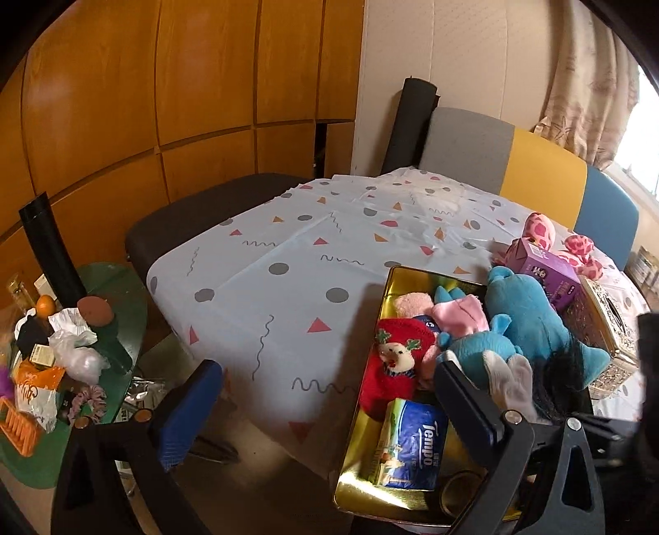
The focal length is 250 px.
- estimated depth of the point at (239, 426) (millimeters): 717
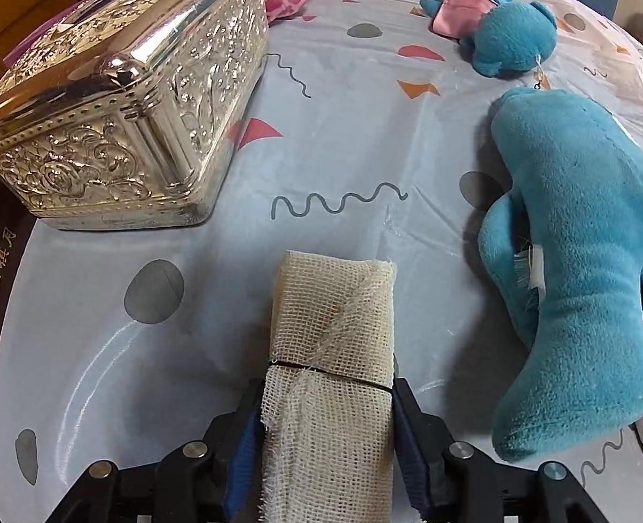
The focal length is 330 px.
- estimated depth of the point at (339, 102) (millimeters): 191
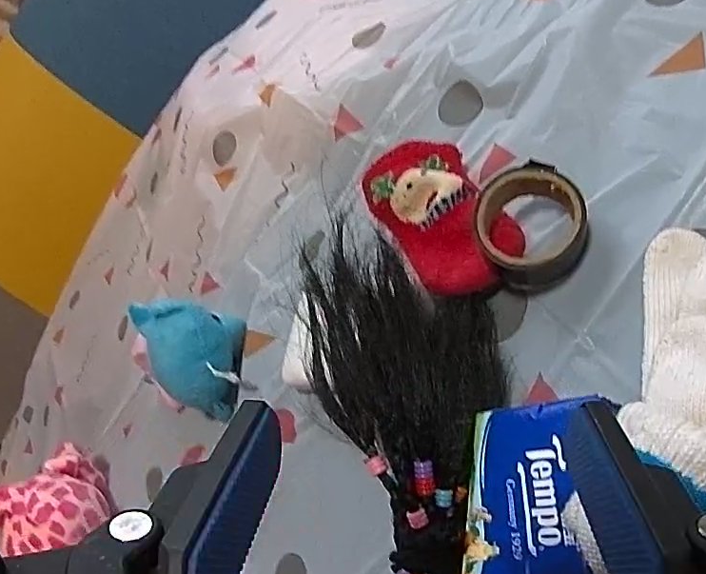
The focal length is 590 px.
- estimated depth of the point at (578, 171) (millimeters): 253
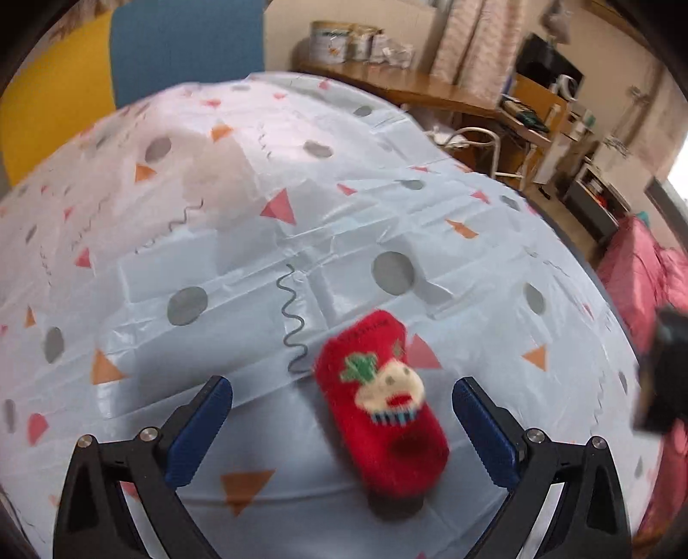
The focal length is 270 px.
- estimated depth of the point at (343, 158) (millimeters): 228
